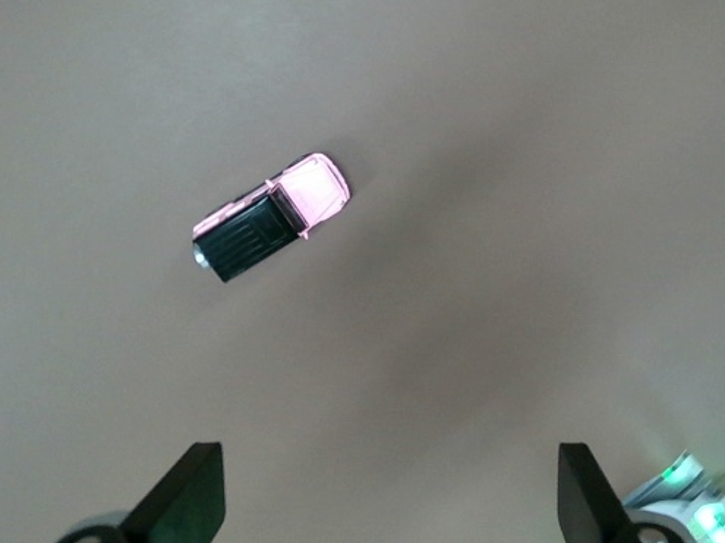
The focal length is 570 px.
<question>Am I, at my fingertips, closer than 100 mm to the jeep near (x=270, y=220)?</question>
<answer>no</answer>
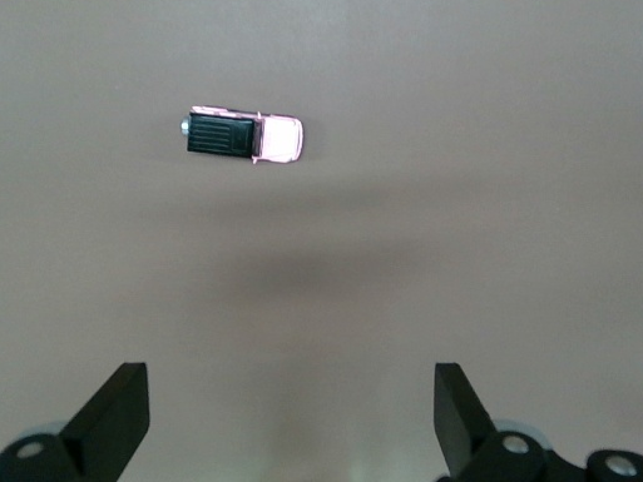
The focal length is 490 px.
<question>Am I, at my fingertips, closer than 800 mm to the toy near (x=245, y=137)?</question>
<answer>yes</answer>
